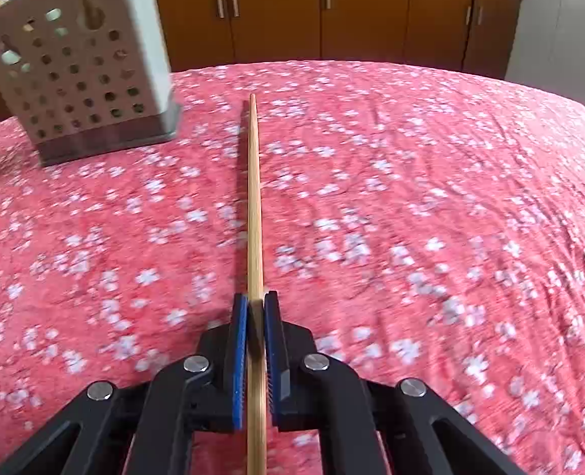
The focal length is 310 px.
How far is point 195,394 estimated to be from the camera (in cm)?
6.9

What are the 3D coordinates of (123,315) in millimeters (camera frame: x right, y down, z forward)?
(-78, 38, 128)

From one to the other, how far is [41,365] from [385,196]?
0.209 meters

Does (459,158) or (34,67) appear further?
(459,158)

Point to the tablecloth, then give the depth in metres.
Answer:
[459, 224], 0.165 metres

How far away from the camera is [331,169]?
19.2 centimetres

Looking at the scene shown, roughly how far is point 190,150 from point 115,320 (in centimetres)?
12.7

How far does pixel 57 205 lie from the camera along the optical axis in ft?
0.565

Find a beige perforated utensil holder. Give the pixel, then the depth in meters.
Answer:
[80, 52], 0.139 meters

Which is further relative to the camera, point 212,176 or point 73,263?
point 212,176

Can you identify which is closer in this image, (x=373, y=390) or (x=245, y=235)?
(x=373, y=390)

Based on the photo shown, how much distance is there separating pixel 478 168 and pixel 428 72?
180mm

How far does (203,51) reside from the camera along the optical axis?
1.121 meters

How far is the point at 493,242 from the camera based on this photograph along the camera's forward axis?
157 millimetres

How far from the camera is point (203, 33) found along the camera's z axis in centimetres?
105.3

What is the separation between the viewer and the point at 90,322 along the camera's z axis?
12.4 cm

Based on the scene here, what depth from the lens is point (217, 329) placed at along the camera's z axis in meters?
0.098

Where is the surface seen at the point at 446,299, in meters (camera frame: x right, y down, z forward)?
(0.075, 0.030, 0.136)

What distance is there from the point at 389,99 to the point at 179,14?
1.172m
